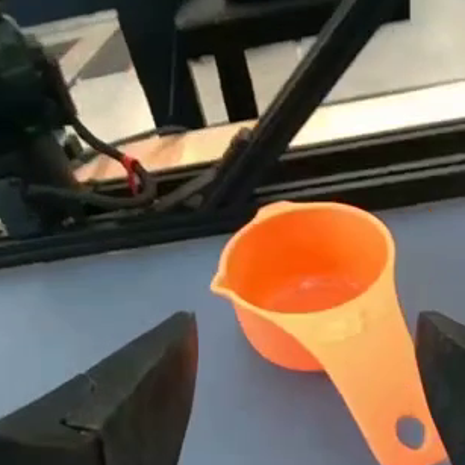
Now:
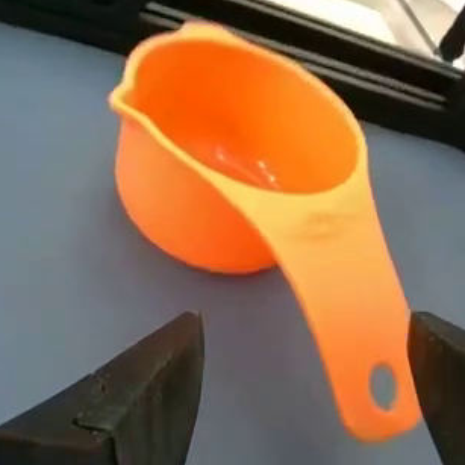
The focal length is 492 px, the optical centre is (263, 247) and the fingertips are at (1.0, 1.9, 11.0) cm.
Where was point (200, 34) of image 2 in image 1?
[270, 214]
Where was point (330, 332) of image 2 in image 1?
[360, 403]
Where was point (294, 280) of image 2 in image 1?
[330, 374]
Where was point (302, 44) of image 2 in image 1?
[386, 158]
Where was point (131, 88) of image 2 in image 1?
[222, 275]
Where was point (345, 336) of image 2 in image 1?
[372, 403]
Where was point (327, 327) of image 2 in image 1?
[357, 402]
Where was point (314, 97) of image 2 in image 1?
[359, 222]
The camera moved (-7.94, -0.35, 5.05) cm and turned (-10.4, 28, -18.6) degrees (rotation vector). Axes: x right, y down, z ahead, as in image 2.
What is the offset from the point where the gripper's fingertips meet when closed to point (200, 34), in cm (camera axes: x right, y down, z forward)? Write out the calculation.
Match in image 1: (270, 214)
Lens distortion: small
With the camera's turn undone = (270, 214) rotated by (10.4, -28, 18.6) degrees = (39, 74)
Shift in x = 39 - 200 = -161 px
Pixels from centre = 39 - 263 = -224 px
Depth = (focal length · move right - pixels from centre · move ahead) / shift = (492 · (-7.94) - (-224) · 5.05) / (-161) = (-3906.48 - (-1131.2)) / (-161) = -2775.28 / (-161) = 17.2 cm
Right of the camera = (x - centre x) · depth / focal length = (200 - 263) · 17.2 / 492 = -2.2 cm
Down from the camera = (y - centre y) · depth / focal length = (34 - 247) · 17.2 / 492 = -7.4 cm
From the fingertips = (right, down, depth) - fingertips = (-2.2, -7.4, 17.2) - (1.0, 1.9, 11.0) = (-3.2, -9.3, 6.2) cm
Between the fingers? no
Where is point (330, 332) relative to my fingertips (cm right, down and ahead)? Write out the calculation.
Match in image 1: (360, 403)
Lens distortion: small
With the camera's turn undone = (360, 403) rotated by (10.4, -28, 18.6) degrees = (77, 297)
Shift in x = 77 - 330 = -253 px
Pixels from centre = 77 - 263 = -186 px
Depth = (focal length · move right - pixels from centre · move ahead) / shift = (492 · (-7.94) - (-186) · 5.05) / (-253) = (-3906.48 - (-939.3)) / (-253) = -2967.18 / (-253) = 11.7 cm
Right of the camera = (x - centre x) · depth / focal length = (330 - 263) · 11.7 / 492 = 1.6 cm
Down from the camera = (y - centre y) · depth / focal length = (332 - 247) · 11.7 / 492 = 2.0 cm
From the fingertips = (right, down, depth) - fingertips = (1.6, 2.0, 11.7) - (1.0, 1.9, 11.0) = (0.6, 0.1, 0.7) cm
Between the fingers? maybe
